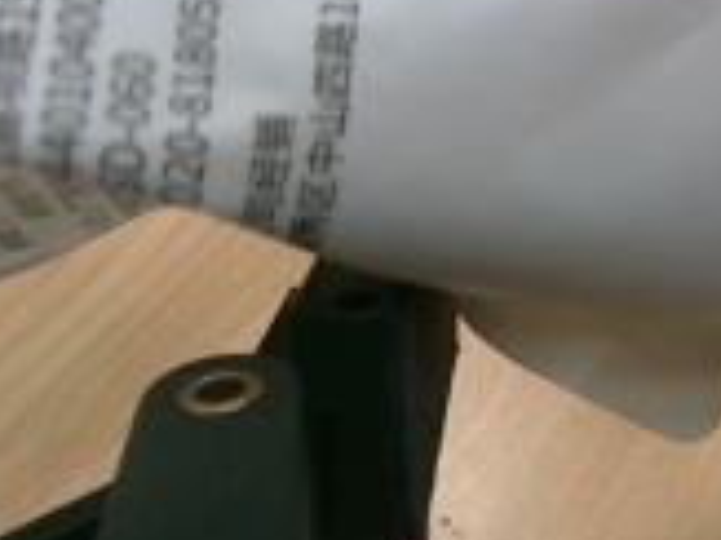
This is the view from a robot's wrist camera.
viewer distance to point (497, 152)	6.1 cm
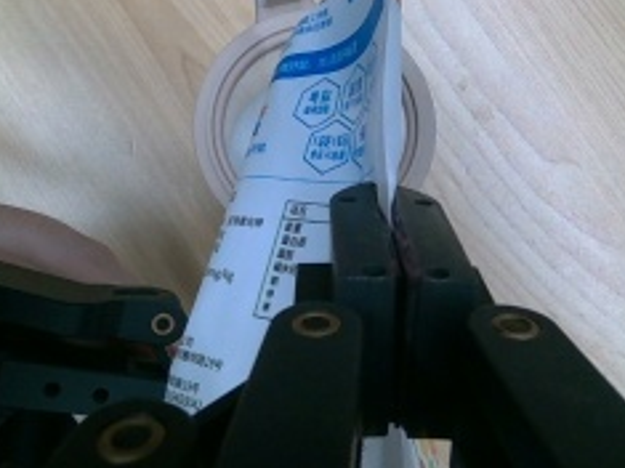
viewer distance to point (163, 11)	28.1 cm
